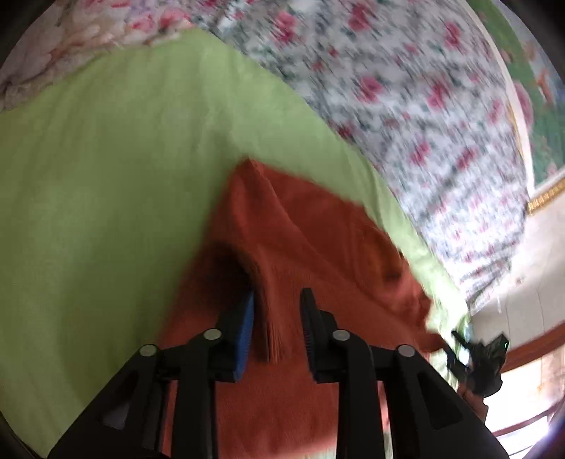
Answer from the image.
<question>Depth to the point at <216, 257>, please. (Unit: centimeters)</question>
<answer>15.9 centimeters</answer>
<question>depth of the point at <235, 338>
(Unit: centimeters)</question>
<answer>7.7 centimeters</answer>
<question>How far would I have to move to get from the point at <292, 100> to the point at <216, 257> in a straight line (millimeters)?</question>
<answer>237 millimeters</answer>
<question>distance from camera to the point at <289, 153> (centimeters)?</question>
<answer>24.4 centimeters</answer>
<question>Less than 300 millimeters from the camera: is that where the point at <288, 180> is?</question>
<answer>yes</answer>
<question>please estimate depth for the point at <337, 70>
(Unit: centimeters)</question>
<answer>21.9 centimeters</answer>
